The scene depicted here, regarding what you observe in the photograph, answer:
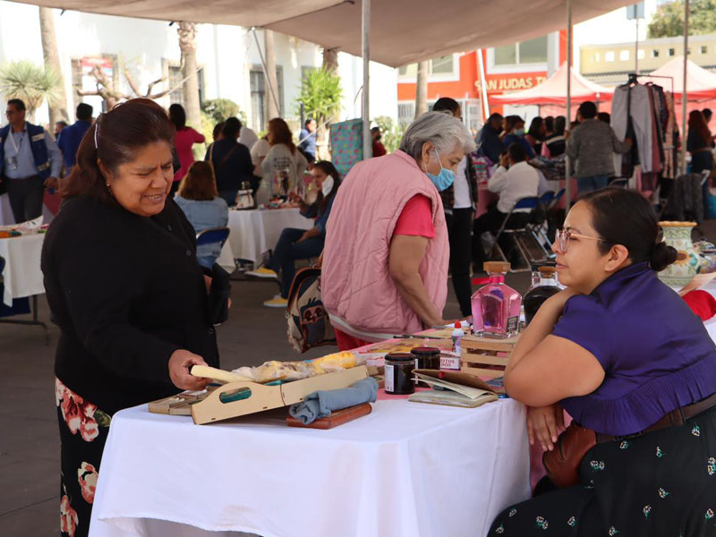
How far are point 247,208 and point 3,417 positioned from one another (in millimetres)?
4424

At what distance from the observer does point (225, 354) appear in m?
6.27

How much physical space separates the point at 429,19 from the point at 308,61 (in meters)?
18.1

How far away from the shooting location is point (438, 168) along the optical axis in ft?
11.1

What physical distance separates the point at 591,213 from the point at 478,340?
465 mm

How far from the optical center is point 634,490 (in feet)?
6.79

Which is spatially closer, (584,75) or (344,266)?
(344,266)

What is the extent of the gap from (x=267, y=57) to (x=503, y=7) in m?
14.7

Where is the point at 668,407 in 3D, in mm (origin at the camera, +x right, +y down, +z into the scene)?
(677, 304, 2075)

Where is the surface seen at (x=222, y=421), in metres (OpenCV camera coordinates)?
(-0.29, 0.33, 2.03)

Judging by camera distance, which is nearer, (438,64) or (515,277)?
(515,277)

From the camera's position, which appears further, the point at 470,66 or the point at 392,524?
the point at 470,66

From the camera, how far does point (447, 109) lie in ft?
18.6

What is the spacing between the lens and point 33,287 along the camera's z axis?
6.53 m

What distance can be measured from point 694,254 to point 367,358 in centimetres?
162

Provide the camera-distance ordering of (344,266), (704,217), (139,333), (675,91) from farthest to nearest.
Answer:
(675,91) > (704,217) > (344,266) > (139,333)

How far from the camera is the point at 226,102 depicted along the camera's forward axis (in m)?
23.3

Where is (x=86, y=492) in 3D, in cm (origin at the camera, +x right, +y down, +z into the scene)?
(-67, 56, 235)

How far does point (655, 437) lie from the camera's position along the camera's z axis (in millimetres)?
2075

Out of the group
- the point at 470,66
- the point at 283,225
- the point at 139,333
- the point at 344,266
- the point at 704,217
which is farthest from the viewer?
the point at 470,66

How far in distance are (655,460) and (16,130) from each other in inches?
330

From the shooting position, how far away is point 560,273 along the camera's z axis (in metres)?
2.28

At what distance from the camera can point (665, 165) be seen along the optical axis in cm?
1175
